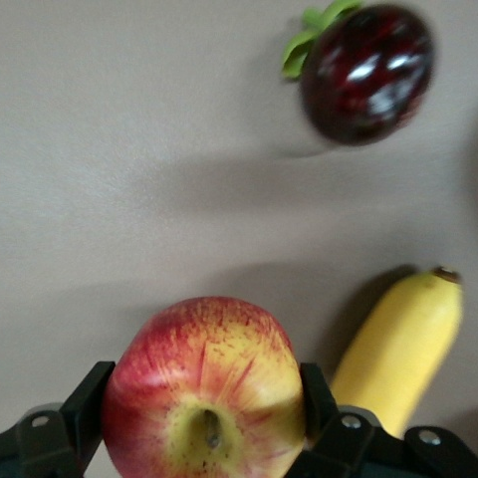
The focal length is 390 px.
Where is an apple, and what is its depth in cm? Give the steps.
Pixel: (202, 400)
Opposite edges: (107, 387), (301, 387)
Size in pixels = 301 − 107 = 194 px
Real size ≈ 6.5 cm
Distance = focal length × real size / size in pixels = 390 × 6.5 / 194 = 13.1 cm
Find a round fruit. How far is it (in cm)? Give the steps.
Pixel: (365, 74)
Opposite edges: (312, 45), (421, 100)
Size in pixels = √((421 − 312)² + (100 − 45)²) = 122 px
Real size ≈ 5.3 cm
Distance = focal length × real size / size in pixels = 390 × 5.3 / 122 = 16.9 cm
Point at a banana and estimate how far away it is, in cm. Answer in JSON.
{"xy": [392, 358], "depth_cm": 19.6}
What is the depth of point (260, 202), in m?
0.219
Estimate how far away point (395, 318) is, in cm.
20.1
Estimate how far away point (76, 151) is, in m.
0.213
